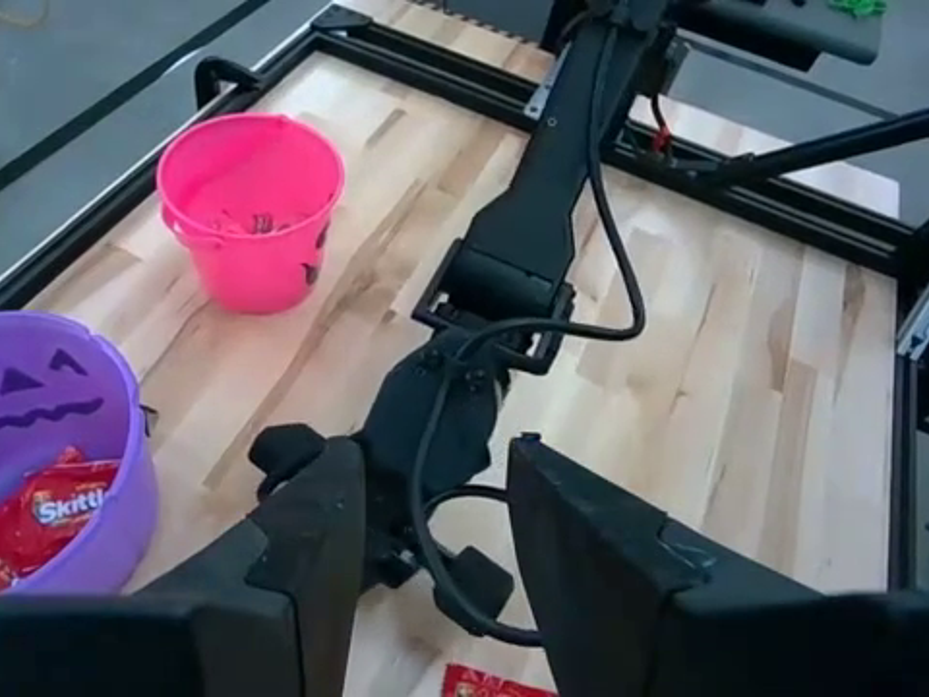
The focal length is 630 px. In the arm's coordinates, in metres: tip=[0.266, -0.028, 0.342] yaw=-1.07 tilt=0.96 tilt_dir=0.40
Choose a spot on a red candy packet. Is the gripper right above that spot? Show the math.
Red candy packet: at (24, 531)
Going straight down, the gripper lands: below the picture
Gap right in the picture: about -0.203 m
Gap up in the picture: about 0.093 m
Picture right, in the arm's axes = (cos(yaw), sin(yaw)) = (cos(-1.07), sin(-1.07)) = (0.480, -0.877)
Picture up, in the arm's axes = (-sin(yaw), cos(yaw)) = (0.877, 0.480)
Move = gap right * picture right + gap up * picture up = -0.203 * (0.480, -0.877) + 0.093 * (0.877, 0.480) = (-0.016, 0.223) m
New position = tip + move = (0.266, -0.028) + (-0.016, 0.223) = (0.250, 0.195) m
Distance to move = sqrt((-0.016)^2 + 0.223^2) = 0.224 m
Lined up (within 0.02 m)? 0.224 >= 0.02, so no
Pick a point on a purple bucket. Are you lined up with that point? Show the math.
Purple bucket: at (2, 388)
Going straight down, the gripper lands: below the picture
Gap right in the picture: about -0.227 m
Gap up in the picture: about 0.173 m
Picture right, in the arm's axes = (cos(yaw), sin(yaw)) = (cos(-1.07), sin(-1.07)) = (0.480, -0.877)
Picture up, in the arm's axes = (-sin(yaw), cos(yaw)) = (0.877, 0.480)
Move = gap right * picture right + gap up * picture up = -0.227 * (0.480, -0.877) + 0.173 * (0.877, 0.480) = (0.043, 0.282) m
New position = tip + move = (0.266, -0.028) + (0.043, 0.282) = (0.309, 0.254) m
Distance to move = sqrt(0.043^2 + 0.282^2) = 0.285 m
Lined up (within 0.02 m)? 0.285 >= 0.02, so no
